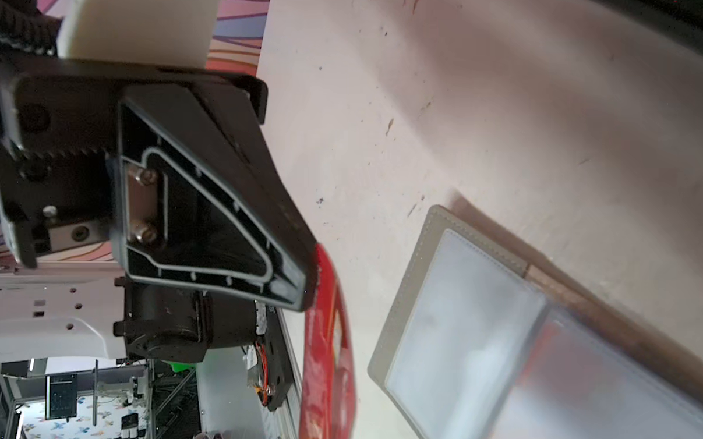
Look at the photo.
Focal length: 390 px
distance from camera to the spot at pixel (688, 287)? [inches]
about 4.5 in
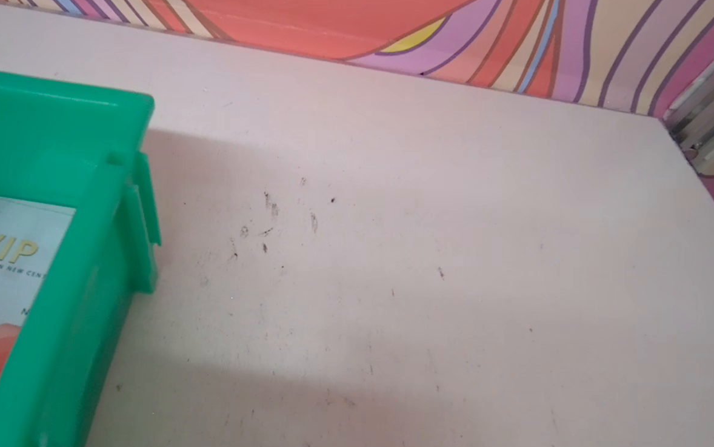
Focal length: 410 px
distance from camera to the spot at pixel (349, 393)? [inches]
about 7.1 in
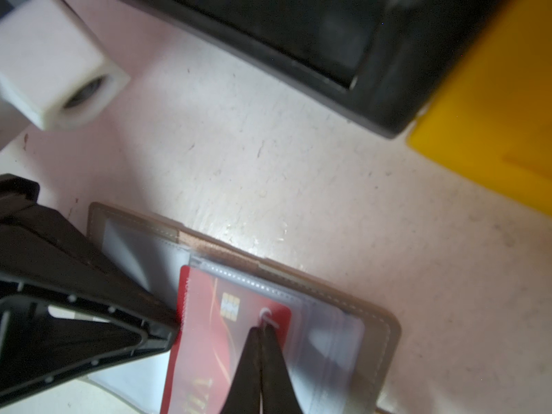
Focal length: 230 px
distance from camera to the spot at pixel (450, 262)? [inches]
about 3.4 in
